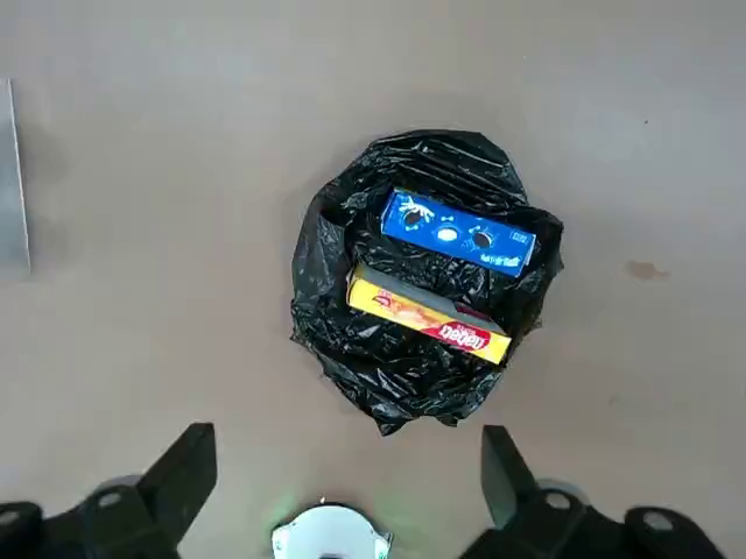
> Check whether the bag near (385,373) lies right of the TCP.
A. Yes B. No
A
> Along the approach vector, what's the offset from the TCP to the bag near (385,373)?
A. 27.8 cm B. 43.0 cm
B
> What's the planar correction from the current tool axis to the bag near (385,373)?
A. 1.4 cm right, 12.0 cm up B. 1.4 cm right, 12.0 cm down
B
